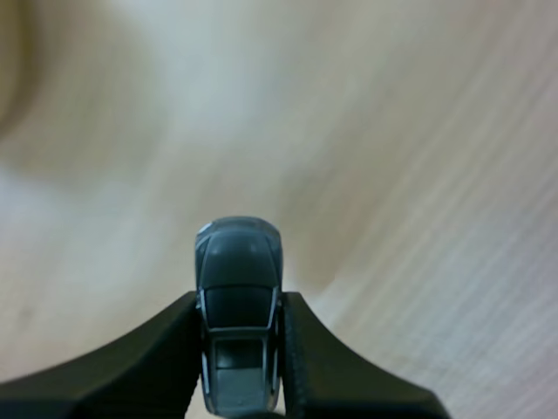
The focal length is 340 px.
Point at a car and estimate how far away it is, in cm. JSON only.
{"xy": [239, 250], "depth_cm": 9.9}
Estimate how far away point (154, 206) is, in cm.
19.6
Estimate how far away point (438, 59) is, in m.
0.155
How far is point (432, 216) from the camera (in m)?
0.162
